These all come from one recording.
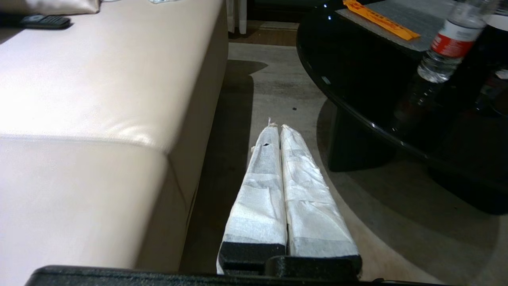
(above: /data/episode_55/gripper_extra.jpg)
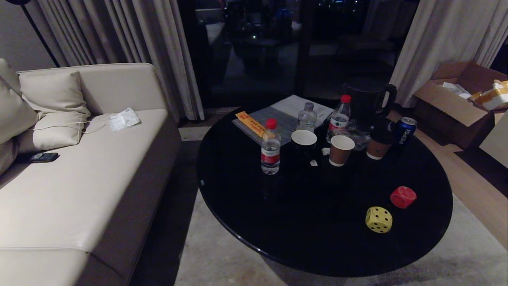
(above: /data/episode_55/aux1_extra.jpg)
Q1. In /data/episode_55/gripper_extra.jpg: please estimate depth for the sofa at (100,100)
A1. Roughly 48.9 cm from the viewpoint.

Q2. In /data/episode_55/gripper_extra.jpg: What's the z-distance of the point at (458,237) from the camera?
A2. I'd estimate 77.6 cm.

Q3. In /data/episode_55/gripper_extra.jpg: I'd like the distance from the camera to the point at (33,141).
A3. The depth is 42.4 cm.

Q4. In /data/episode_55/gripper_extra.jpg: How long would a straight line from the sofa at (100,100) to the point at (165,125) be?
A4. Roughly 14.9 cm in a straight line.

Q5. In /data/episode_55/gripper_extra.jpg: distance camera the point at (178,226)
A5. Estimated at 51.5 cm.

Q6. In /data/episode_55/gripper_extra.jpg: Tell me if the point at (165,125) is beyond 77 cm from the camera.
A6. No

